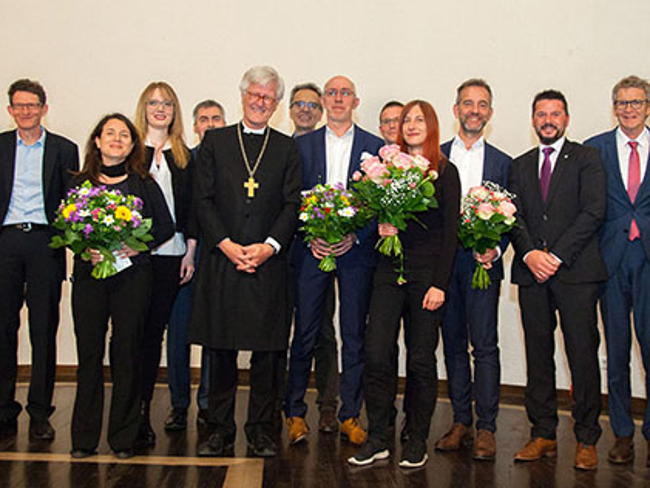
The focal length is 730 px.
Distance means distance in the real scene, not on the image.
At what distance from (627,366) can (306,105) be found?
2.57 m

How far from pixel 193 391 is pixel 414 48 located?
11.2ft

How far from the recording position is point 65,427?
14.5 ft

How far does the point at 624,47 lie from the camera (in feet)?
18.0

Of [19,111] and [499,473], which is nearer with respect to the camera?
[499,473]

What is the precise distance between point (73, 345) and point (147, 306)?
302 cm

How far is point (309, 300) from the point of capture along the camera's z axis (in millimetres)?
4080

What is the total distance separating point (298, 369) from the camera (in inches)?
167

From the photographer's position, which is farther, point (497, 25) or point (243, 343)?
point (497, 25)

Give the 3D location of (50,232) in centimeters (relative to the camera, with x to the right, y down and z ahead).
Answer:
(-159, -7, 422)

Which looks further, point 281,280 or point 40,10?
point 40,10

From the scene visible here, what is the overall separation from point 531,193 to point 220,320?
5.83 feet

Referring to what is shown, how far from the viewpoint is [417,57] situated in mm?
6193

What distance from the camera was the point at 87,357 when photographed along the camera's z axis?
12.0ft

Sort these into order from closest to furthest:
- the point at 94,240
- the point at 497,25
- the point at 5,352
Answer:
the point at 94,240 < the point at 5,352 < the point at 497,25

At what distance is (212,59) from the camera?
646 centimetres

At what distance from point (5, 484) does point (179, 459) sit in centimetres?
82

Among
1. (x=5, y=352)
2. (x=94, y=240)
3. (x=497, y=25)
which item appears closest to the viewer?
(x=94, y=240)

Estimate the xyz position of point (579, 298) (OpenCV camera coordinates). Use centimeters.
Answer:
(130, 28, 369)

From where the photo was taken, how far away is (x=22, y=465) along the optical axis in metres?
3.51

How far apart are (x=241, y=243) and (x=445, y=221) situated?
104cm

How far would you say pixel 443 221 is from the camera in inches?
143

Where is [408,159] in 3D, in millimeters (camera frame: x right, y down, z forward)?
(398, -402, 3460)
